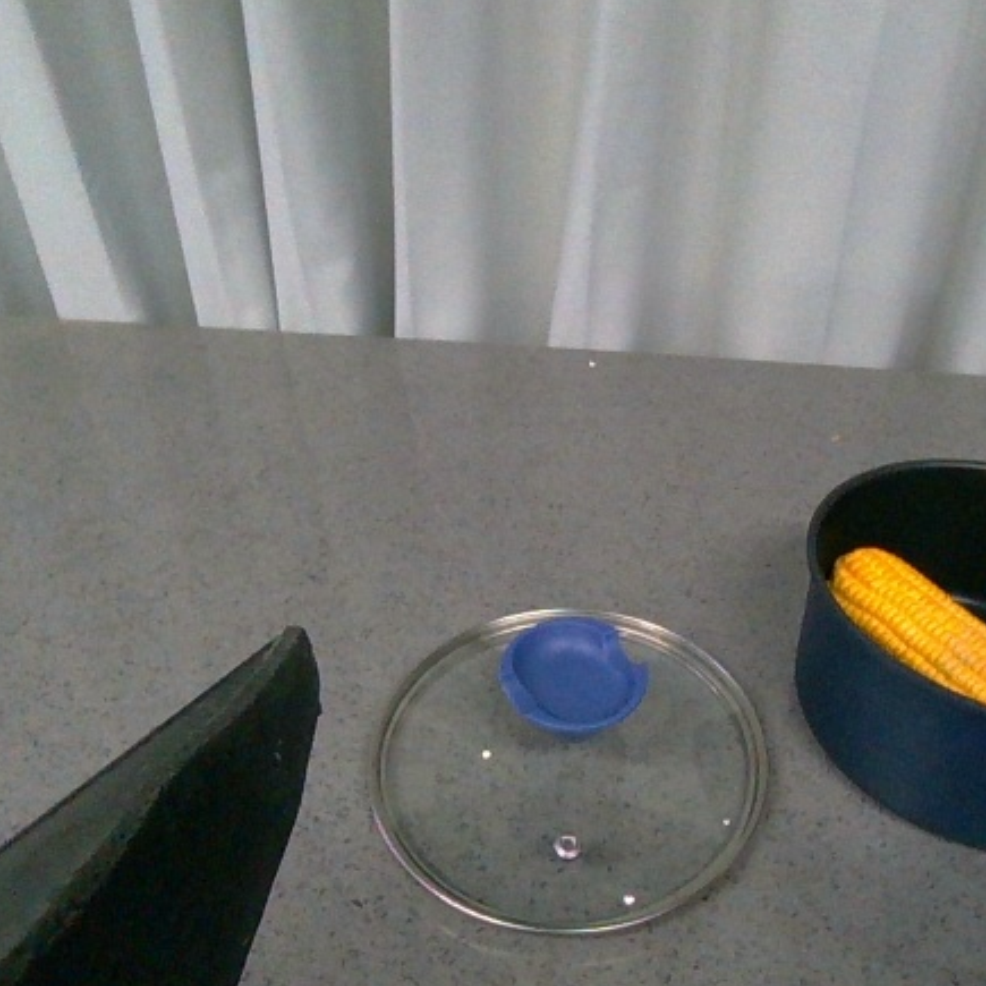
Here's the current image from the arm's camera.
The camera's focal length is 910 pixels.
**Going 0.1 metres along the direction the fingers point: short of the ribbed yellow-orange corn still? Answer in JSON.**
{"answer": true}

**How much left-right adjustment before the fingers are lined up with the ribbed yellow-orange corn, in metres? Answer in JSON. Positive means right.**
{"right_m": 0.124}

